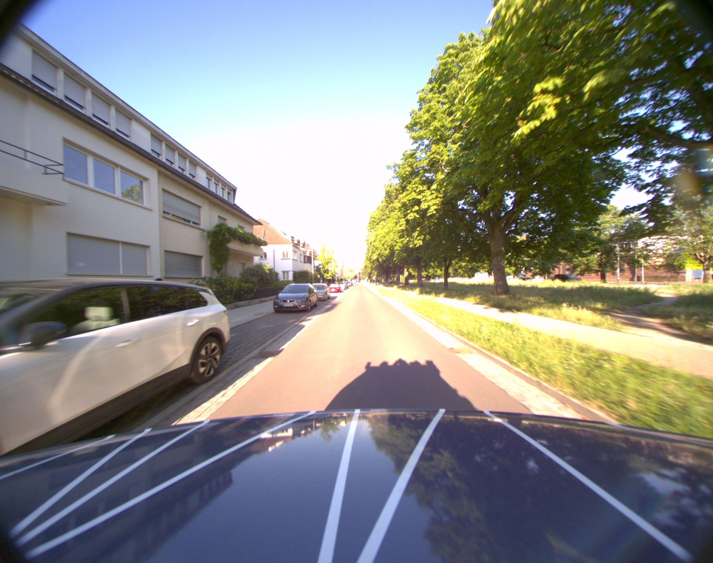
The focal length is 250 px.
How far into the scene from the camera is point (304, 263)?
45.2m

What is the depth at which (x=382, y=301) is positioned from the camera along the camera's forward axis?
15428mm

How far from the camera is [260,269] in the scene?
60.5ft

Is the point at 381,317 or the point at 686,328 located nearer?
the point at 686,328

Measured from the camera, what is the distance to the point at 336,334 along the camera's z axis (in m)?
7.82

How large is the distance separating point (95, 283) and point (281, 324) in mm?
6709

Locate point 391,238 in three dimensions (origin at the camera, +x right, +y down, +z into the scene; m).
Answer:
(4.00, -5.42, 29.76)

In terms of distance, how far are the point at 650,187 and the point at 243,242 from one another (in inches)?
822

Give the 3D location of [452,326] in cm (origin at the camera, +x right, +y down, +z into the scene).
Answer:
(268, 120, 707)

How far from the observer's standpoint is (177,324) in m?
3.48

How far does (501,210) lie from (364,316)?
33.4 feet

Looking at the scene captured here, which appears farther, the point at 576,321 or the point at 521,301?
the point at 521,301

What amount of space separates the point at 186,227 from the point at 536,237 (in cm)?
2046

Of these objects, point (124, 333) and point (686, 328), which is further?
point (686, 328)

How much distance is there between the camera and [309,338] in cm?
751

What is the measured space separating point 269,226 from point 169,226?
88.1 ft

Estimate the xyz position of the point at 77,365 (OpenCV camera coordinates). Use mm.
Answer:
(-2470, 715, 2205)

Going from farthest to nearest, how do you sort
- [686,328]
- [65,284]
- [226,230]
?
[226,230] > [65,284] > [686,328]

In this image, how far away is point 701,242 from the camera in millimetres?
23931

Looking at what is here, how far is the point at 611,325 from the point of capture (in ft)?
20.2

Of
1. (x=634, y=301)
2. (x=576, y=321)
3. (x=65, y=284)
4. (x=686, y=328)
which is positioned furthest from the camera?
(x=634, y=301)

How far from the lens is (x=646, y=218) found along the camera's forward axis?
27.3 feet

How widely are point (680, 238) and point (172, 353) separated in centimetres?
4263
